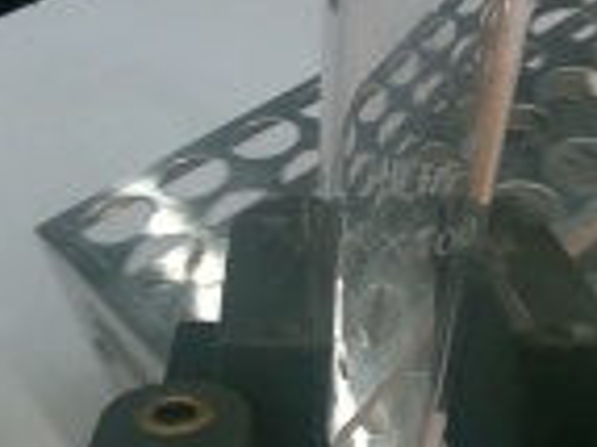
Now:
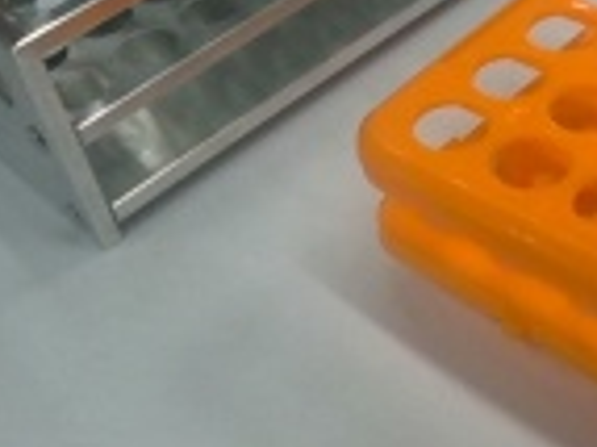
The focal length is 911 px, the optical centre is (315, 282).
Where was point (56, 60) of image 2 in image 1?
hidden
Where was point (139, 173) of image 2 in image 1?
out of view
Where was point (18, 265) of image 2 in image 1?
out of view
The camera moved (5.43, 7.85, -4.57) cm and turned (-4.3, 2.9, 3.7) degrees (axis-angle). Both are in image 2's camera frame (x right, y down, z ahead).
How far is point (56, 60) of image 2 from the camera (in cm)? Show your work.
Same point in image 1: hidden, so can't triangulate
Estimated depth ≈ 25.0 cm
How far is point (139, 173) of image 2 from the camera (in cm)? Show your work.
Same point in image 1: out of view, so can't triangulate
Estimated depth ≈ 26.9 cm
